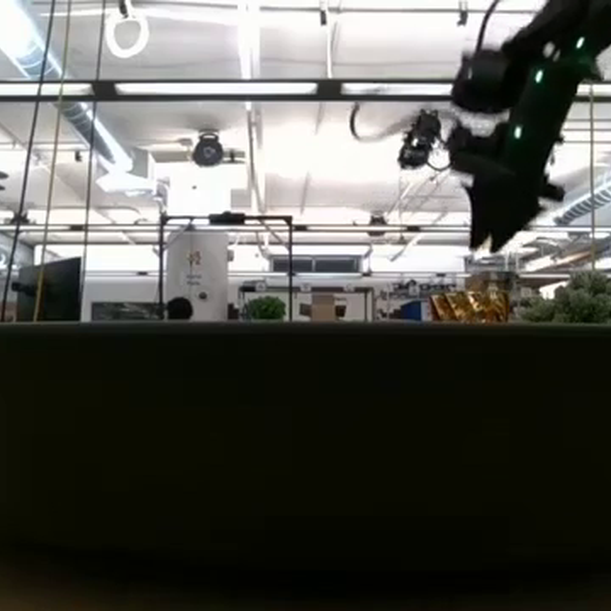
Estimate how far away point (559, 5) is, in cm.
55.4
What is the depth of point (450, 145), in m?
0.636
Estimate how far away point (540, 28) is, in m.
0.569
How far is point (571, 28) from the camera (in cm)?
55.2
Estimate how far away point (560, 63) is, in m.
0.566
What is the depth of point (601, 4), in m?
0.532
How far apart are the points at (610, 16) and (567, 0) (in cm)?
4.3
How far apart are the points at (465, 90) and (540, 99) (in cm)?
9.5
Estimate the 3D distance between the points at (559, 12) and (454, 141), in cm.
15.3
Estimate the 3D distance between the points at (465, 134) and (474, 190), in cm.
6.6
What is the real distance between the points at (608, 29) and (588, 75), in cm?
5.2
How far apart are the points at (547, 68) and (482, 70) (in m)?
0.074
